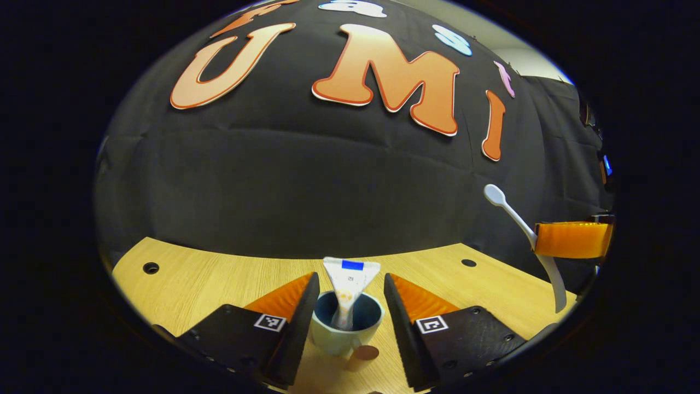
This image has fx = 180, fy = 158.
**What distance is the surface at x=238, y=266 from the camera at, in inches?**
The surface at x=238, y=266 sits about 12.7in away.

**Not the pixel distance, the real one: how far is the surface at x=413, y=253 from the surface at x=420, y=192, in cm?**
Looks like 23.1cm.

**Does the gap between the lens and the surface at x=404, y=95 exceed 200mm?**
yes

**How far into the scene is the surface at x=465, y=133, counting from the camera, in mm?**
387mm from the camera.

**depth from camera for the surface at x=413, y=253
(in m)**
It's roughly 0.510m from the lens.

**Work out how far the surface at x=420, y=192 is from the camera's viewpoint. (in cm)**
Around 42.8cm.

